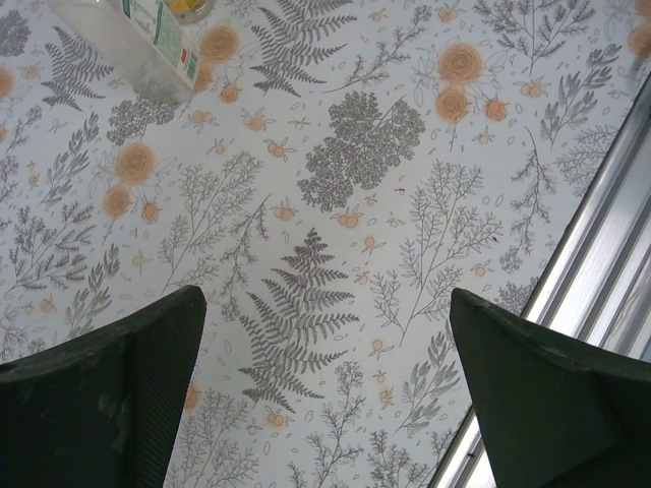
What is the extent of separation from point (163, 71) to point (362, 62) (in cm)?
18.3

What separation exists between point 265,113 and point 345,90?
0.259ft

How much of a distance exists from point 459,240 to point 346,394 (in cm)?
16.4

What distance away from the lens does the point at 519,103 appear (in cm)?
35.6

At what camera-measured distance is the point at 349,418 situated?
1.092 feet

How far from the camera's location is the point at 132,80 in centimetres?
36.7

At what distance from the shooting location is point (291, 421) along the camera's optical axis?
338 mm

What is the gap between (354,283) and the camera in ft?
1.146

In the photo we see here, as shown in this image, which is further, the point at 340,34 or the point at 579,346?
the point at 340,34

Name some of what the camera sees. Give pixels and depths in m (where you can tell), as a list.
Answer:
- aluminium rail (600, 234): 0.331 m
- clear bottle (132, 37)

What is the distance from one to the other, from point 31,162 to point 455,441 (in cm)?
48.6

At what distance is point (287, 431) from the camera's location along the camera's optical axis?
1.107ft

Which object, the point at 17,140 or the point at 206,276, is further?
the point at 17,140

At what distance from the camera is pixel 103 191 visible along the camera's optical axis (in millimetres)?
394

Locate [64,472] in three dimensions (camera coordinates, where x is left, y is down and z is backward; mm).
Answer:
(46, 41, -71)

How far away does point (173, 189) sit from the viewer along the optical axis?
38.4 centimetres

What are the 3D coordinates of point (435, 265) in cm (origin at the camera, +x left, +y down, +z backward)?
(-9.8, 1.8, -34.3)

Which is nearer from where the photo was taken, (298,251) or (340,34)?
(298,251)
